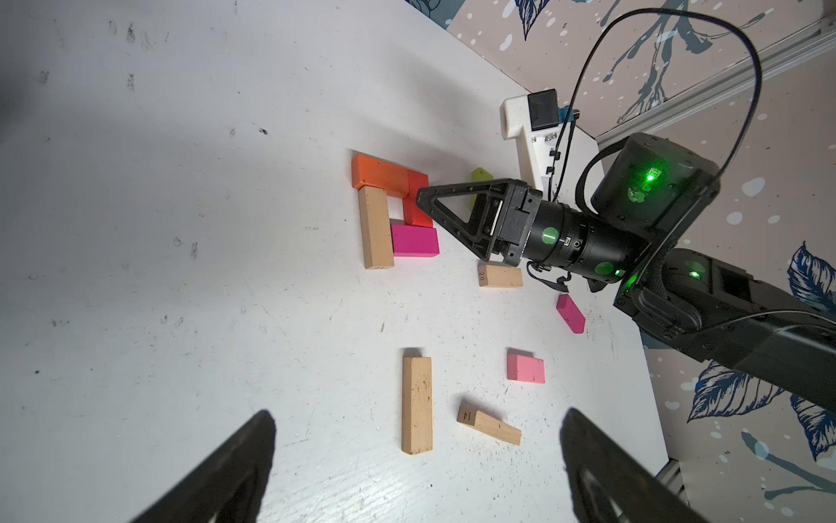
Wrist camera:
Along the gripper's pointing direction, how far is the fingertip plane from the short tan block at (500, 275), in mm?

around 267 mm

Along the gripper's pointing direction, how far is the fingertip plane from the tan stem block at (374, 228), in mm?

around 199 mm

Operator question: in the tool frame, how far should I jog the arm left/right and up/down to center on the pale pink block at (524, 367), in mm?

137 mm to the right; 197 mm down

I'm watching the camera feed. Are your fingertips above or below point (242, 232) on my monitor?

below

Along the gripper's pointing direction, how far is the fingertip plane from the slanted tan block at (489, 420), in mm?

around 135 mm

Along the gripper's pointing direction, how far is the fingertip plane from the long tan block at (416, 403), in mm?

around 118 mm

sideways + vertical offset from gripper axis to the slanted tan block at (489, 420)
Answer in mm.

75 mm to the right; 189 mm down

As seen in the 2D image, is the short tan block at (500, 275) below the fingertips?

no

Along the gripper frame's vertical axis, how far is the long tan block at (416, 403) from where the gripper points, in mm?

144 mm down

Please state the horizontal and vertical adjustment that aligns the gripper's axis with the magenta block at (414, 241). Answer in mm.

2 mm to the left; 38 mm down

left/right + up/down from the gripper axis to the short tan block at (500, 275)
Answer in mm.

110 mm to the right; 106 mm down

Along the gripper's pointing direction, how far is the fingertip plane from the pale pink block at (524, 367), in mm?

around 208 mm

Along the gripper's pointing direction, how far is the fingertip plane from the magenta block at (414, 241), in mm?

around 218 mm

